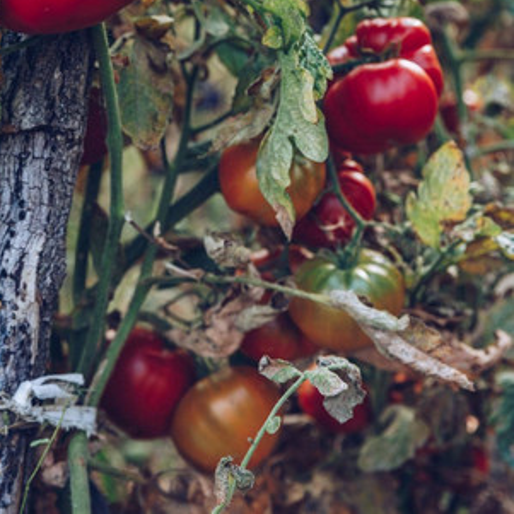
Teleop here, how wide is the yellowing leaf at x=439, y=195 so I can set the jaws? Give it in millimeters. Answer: Close to 37 mm.
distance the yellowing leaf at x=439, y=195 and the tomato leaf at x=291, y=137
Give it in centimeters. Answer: Around 12.9 cm, point to point.
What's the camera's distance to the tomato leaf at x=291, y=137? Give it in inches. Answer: I'd say 29.5 in.
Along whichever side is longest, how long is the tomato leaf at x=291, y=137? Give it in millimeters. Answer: It's about 94 mm long.
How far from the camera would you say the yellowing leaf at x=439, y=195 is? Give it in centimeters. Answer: The depth is 82.5 cm.
